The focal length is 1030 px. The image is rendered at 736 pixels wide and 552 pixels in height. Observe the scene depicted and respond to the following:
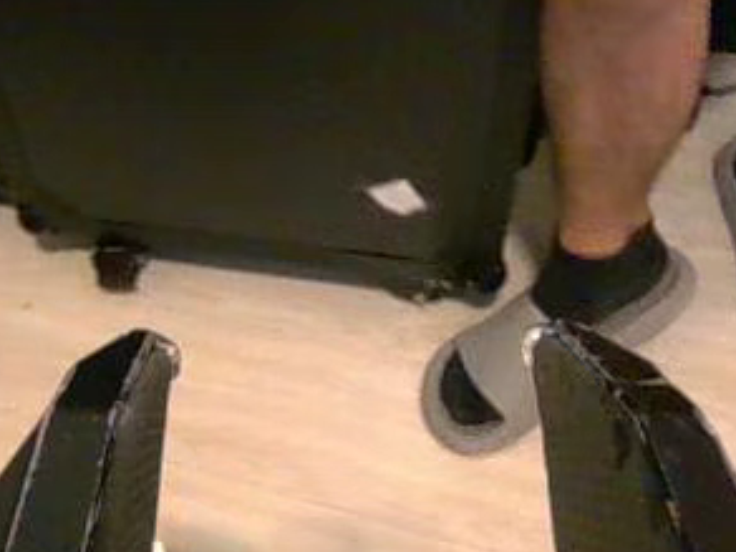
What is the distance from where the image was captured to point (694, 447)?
0.285 ft

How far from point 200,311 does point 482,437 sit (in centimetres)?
28.8

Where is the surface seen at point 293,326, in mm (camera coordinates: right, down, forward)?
(-72, 47, 984)

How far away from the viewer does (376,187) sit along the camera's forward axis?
839mm

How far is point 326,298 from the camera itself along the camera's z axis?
39.59 inches

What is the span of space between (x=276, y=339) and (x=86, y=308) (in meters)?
0.188

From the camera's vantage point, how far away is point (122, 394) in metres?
0.092

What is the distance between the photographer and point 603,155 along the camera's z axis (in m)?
0.726

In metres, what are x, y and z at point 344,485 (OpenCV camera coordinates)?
(-0.023, 0.175, 0.891)

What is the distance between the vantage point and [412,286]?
96.9 centimetres

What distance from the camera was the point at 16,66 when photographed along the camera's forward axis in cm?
79.0

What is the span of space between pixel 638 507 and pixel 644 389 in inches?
0.46

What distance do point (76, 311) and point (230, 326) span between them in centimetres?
15.2

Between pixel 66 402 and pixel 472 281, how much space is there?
33.87 inches

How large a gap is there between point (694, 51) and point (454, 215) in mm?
264

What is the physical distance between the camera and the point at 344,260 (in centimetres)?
94.7

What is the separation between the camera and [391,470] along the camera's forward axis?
0.902 metres

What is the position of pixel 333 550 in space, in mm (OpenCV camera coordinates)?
(-30, 221, 858)
